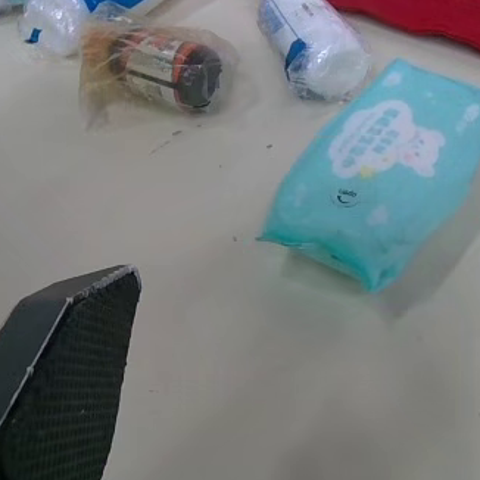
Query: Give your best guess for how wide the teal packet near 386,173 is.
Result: 0.051 metres
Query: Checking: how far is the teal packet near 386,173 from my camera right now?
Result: 0.180 metres
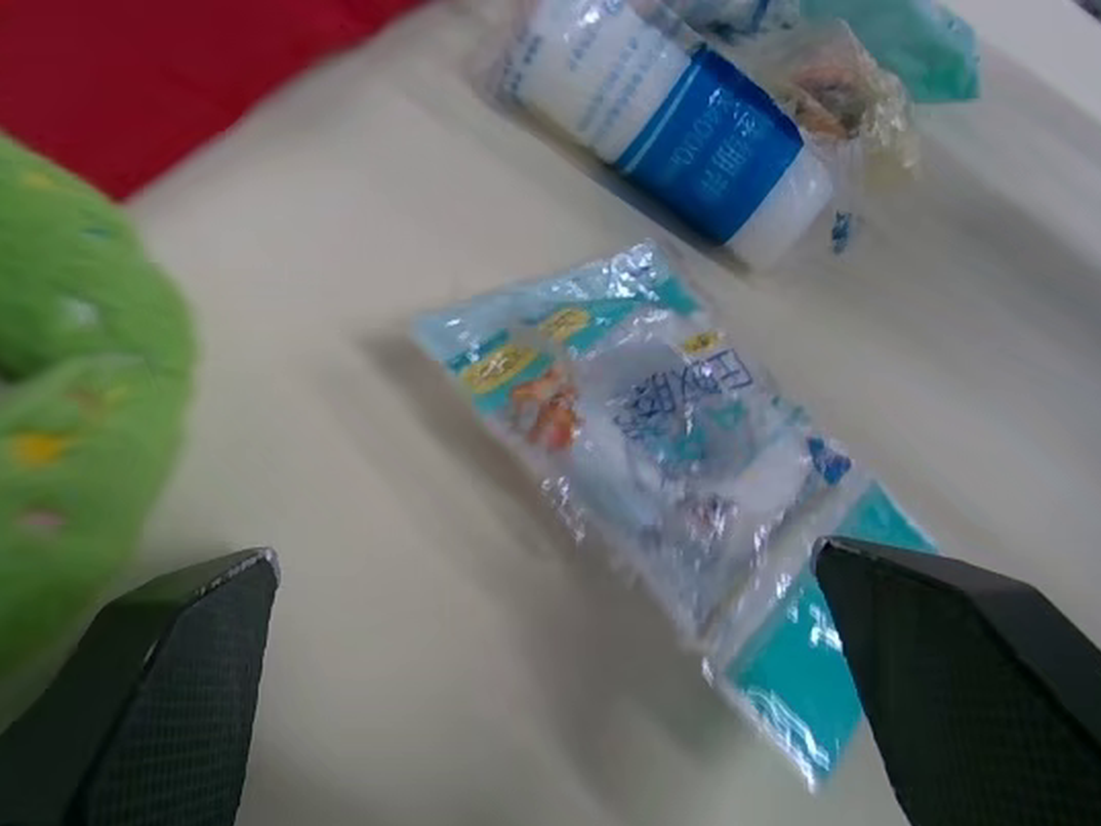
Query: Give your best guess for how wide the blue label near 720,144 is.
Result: 0.032 metres
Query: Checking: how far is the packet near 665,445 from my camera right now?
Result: 0.142 metres
